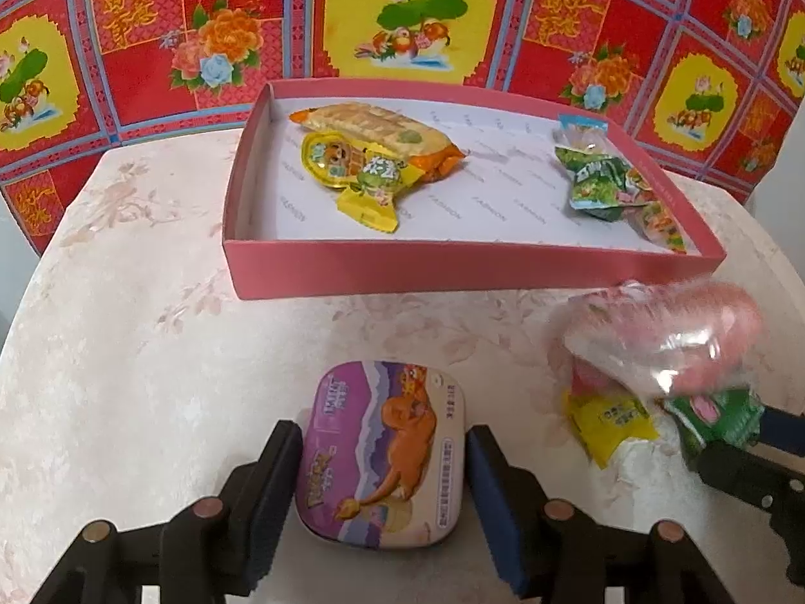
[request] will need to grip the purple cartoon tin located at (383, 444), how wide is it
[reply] Approx. 0.046m
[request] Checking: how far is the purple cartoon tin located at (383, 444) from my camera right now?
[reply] Approx. 0.109m
